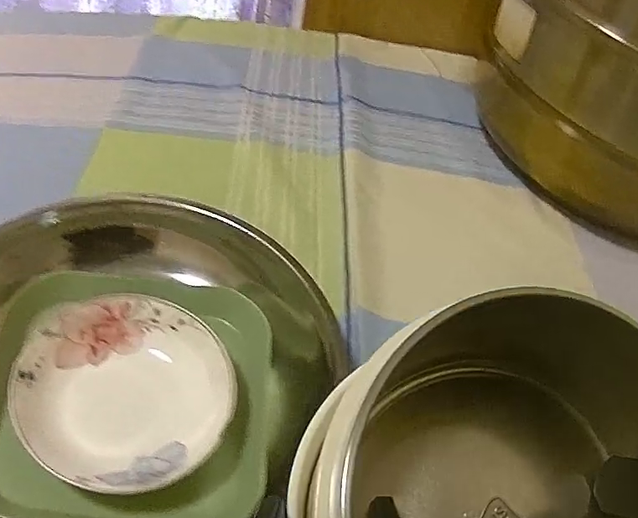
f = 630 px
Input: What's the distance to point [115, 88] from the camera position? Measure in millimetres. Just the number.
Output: 476
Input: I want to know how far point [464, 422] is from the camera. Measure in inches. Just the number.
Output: 7.1
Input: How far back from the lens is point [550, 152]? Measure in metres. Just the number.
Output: 0.419
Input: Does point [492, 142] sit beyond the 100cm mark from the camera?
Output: no
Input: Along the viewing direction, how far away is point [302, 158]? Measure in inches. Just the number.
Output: 17.5
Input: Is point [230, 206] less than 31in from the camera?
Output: yes
